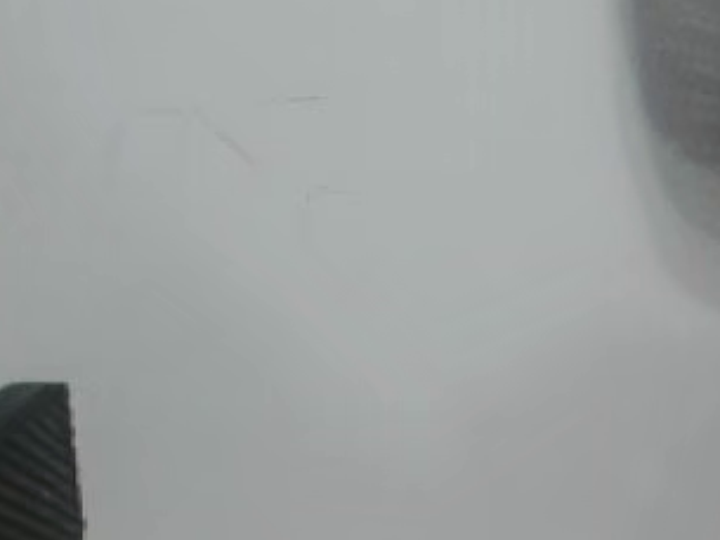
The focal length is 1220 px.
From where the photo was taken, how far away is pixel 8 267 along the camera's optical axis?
42.0 centimetres

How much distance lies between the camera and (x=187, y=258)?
0.421 metres

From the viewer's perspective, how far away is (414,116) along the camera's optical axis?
454mm

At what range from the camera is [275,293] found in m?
0.412

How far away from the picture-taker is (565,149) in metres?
0.443

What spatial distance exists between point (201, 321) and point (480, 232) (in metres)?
0.099

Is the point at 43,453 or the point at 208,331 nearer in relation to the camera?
the point at 43,453

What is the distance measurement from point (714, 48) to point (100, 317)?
25.4 cm

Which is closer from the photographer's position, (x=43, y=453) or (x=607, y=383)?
(x=43, y=453)

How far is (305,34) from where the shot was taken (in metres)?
0.479

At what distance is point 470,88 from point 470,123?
0.059 ft

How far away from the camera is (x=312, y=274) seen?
41.6 cm

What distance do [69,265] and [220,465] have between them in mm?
92

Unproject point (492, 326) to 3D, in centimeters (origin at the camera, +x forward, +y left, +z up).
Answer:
(40.2, -4.4, -1.9)

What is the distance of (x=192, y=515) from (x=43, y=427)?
263 mm

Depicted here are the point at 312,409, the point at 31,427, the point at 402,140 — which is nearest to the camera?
the point at 31,427

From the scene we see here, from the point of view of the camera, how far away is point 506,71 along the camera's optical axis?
46.6 cm

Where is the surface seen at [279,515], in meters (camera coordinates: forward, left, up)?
(0.369, 0.023, -0.072)

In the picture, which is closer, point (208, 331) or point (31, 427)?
point (31, 427)

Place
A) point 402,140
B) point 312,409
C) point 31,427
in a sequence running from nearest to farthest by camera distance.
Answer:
1. point 31,427
2. point 312,409
3. point 402,140

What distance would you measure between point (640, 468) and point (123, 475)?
0.511ft

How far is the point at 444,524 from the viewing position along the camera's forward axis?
365 mm

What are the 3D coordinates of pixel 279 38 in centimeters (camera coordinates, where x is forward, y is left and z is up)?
(47.8, 3.2, 9.1)
